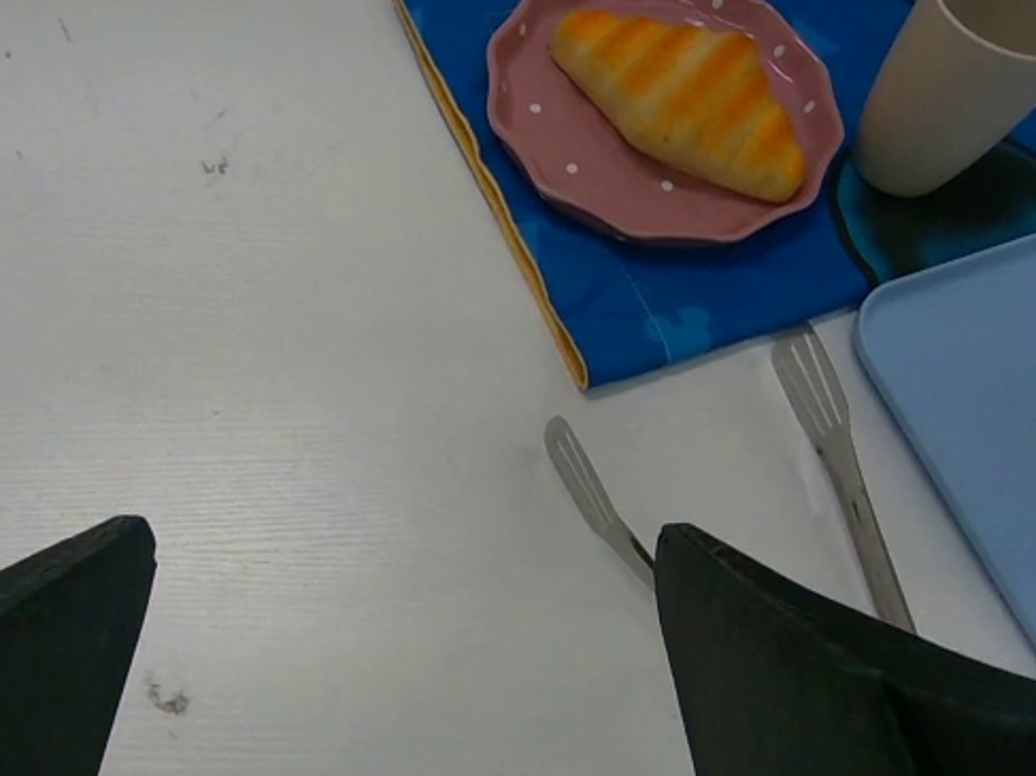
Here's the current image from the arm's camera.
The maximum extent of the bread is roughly 13.6 cm.
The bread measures 6.7 cm across.
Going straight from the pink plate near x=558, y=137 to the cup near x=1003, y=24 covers 22.1 cm.
